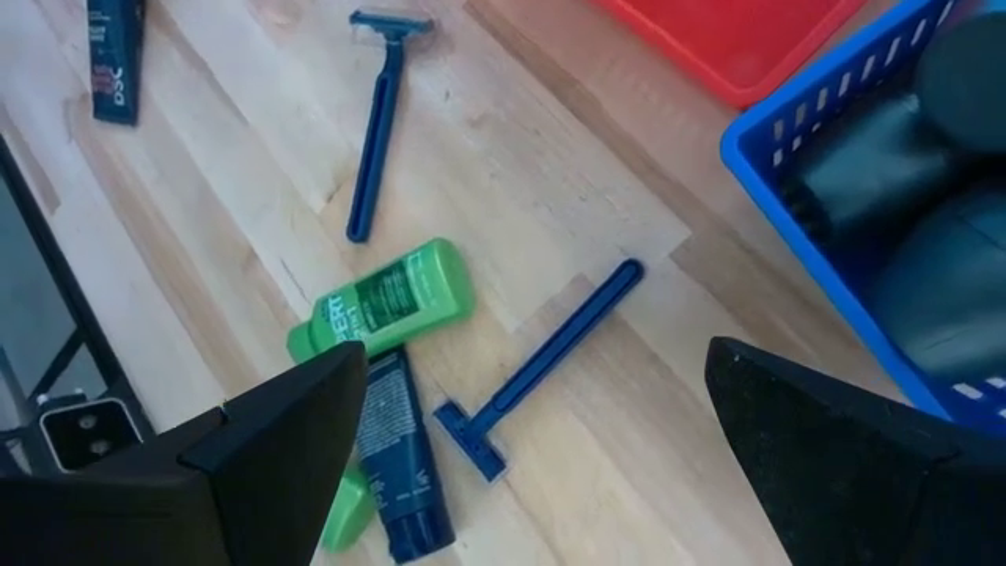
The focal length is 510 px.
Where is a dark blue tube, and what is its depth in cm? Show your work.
Position in the image: (393, 441)
Edge pixels: (361, 466), (429, 447)
Size in the image = sqrt((429 - 361)^2 + (466 - 447)^2) = 71 px
Real size: about 3.4 cm
Distance = focal length * real size / size in the image = 510 * 3.4 / 71 = 24.4 cm
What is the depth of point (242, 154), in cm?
30.4
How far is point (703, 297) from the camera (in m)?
0.202
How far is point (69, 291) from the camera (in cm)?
36.9
